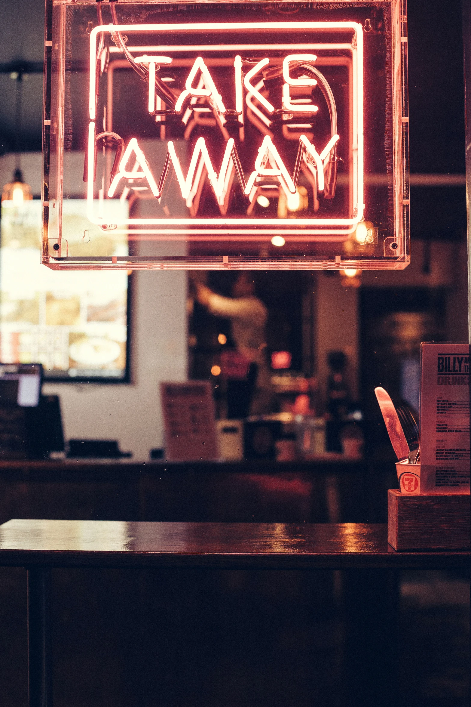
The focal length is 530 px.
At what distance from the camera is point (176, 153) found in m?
1.92

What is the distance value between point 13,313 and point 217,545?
322 centimetres

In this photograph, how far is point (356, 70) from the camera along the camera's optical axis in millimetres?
1884

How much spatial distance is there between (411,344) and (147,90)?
5074 mm

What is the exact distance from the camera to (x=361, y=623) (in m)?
2.54

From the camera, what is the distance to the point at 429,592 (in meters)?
3.48

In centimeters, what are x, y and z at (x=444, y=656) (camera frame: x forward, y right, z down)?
(251, 100, 144)

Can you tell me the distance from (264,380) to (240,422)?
6.05ft

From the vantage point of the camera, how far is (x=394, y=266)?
1954mm

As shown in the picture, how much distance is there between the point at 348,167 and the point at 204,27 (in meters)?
0.73

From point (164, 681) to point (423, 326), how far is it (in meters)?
5.03

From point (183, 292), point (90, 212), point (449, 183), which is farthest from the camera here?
point (183, 292)

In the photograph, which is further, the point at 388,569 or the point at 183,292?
the point at 183,292

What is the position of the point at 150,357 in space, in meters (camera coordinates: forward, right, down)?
(4.26, -0.69, 0.03)

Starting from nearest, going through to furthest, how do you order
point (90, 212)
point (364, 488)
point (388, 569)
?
point (388, 569) → point (90, 212) → point (364, 488)

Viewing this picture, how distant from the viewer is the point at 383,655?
246 cm

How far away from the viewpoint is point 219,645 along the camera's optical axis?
2398mm

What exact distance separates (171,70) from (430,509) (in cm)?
175

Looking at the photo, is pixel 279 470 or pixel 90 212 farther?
pixel 279 470

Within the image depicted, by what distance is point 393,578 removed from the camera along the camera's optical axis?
2.57 metres

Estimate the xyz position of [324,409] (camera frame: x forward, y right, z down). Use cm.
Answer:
(568, 96, 60)

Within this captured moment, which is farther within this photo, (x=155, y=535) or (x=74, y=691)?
(x=74, y=691)

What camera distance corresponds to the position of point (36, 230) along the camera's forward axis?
159 inches
